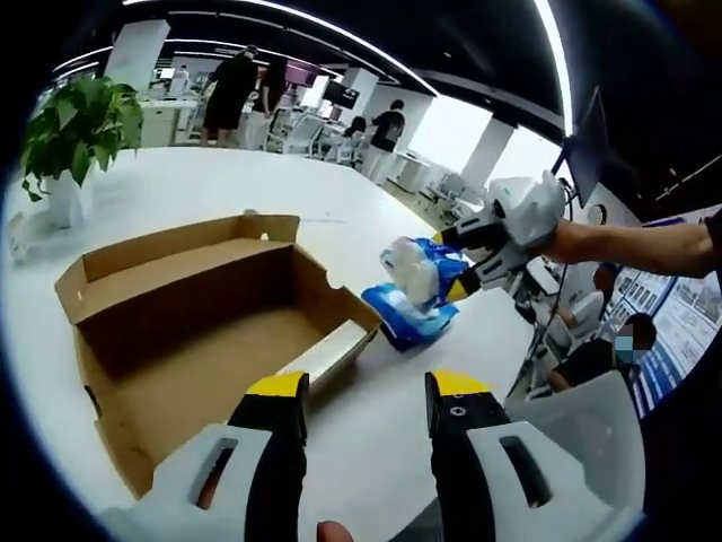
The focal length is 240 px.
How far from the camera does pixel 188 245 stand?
0.954 ft

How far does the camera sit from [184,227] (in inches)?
10.97

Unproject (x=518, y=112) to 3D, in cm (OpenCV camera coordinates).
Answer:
(299.5, -316.0, 333.0)

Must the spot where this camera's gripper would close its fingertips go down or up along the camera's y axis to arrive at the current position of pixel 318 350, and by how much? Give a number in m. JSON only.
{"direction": "down", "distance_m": 0.028}

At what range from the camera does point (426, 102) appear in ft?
15.50

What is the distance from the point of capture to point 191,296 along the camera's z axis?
0.642ft

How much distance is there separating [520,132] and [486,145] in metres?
0.83

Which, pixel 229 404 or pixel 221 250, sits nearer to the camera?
pixel 229 404

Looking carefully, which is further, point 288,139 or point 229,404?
point 288,139

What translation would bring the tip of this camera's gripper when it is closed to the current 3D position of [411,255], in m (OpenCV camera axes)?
(0.049, -0.066, 0.142)

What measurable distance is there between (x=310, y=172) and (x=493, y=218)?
798 mm

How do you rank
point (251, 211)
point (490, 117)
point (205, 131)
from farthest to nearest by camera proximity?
point (490, 117) → point (205, 131) → point (251, 211)

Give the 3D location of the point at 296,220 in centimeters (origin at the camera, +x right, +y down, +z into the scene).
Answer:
(-9.8, -6.5, 30.4)

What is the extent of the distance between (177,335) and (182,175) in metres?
0.54

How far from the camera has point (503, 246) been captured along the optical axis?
10.42 inches

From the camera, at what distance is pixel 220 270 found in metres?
0.22

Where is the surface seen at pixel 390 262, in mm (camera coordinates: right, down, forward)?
(25, -8, 286)

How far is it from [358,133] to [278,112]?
1231 millimetres

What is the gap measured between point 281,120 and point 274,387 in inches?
144.27

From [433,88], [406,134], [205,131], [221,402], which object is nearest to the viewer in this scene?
[221,402]

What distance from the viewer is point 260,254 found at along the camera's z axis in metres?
0.26

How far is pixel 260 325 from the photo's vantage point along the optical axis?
0.910 ft

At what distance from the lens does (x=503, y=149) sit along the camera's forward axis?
3.85 metres

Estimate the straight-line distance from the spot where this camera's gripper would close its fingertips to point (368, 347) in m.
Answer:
0.22

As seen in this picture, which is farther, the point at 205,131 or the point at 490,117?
the point at 490,117

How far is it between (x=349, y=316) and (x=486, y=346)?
341 mm

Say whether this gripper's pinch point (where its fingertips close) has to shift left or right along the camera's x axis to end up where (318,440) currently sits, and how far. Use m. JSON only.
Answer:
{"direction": "left", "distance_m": 0.051}
